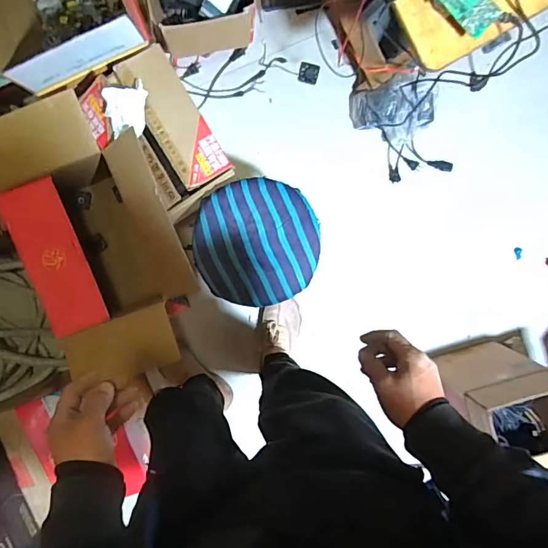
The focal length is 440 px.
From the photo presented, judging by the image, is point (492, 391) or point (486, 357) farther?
point (486, 357)

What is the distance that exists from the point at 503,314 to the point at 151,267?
105.2cm

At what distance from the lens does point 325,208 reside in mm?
1339

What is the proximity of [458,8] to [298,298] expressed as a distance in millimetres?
798

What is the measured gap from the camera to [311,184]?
132.6 cm

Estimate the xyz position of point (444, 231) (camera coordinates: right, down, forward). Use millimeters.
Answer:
(483, -118, 1321)

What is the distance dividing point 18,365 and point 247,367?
2.241 ft

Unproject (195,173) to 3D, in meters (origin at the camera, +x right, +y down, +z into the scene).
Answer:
(-0.178, -0.222, 0.976)

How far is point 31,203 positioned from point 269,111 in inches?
26.62

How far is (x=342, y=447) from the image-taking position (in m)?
0.563

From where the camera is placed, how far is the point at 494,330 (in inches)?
53.48

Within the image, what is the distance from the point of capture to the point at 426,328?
4.411 feet

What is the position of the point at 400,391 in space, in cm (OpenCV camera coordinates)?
(13.9, 13.1, 49.9)

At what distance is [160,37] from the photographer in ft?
3.477

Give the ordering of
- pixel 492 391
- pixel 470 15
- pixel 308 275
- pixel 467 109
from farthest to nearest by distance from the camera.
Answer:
pixel 467 109
pixel 492 391
pixel 308 275
pixel 470 15

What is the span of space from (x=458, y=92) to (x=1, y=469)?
1.515m

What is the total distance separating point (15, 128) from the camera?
966mm

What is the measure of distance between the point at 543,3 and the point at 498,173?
59.8 centimetres

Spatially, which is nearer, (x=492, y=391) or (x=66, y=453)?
(x=66, y=453)

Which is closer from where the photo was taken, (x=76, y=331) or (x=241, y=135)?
(x=76, y=331)

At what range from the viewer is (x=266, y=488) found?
44.4cm

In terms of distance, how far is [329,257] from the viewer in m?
1.361

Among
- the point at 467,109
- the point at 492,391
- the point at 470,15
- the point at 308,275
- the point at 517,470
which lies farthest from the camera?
the point at 467,109
